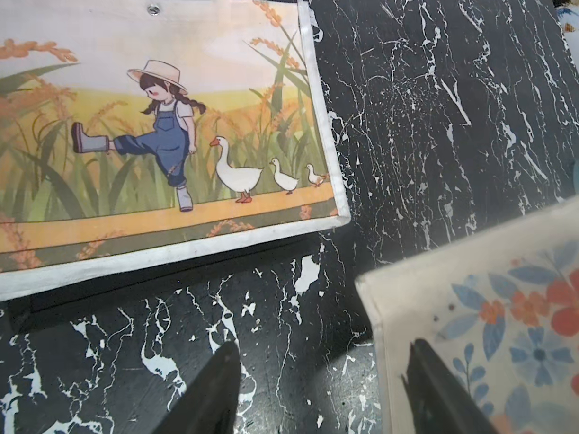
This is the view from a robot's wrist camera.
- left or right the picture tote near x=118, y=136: left
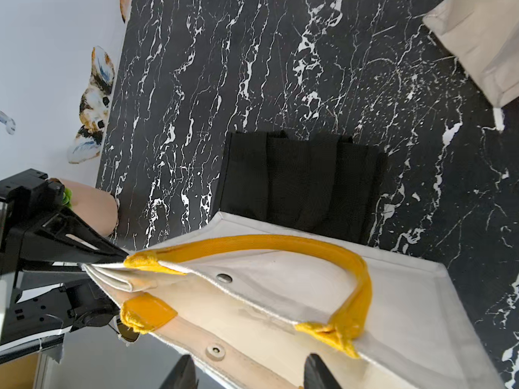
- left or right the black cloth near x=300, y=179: right
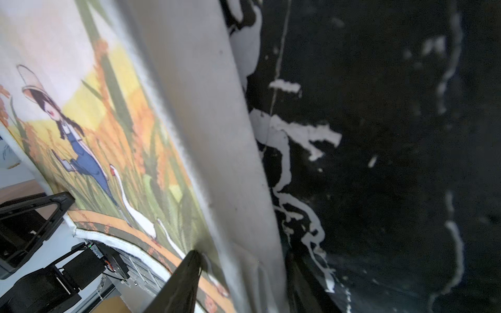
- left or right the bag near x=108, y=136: left
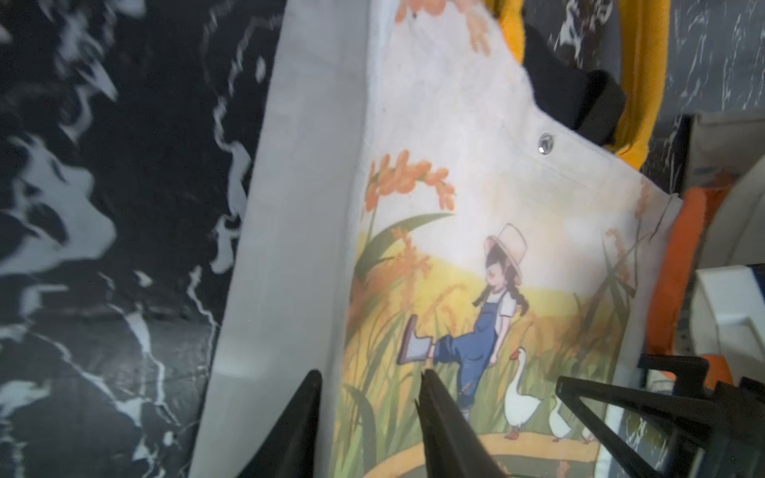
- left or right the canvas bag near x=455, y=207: right
